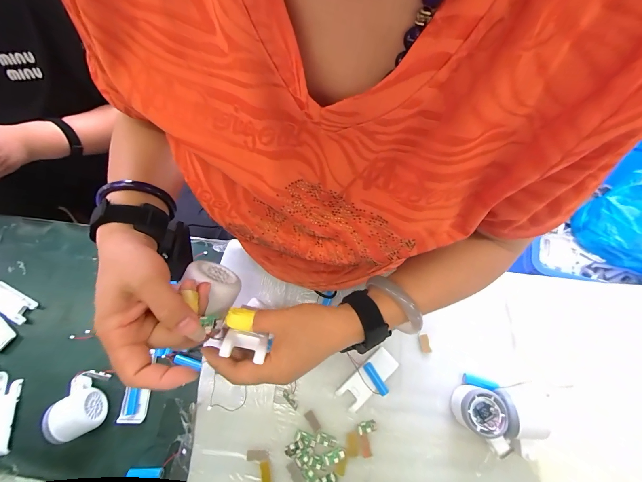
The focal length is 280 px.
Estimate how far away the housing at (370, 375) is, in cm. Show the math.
Opposite edges: (397, 361), (348, 410)
True size ≈ 10.8 cm
Size in pixels = √((397 - 348)² + (410 - 361)²) = 69 px
Depth = focal length · true size / size in pixels = 280 · 10.8 / 69 = 43.8 cm
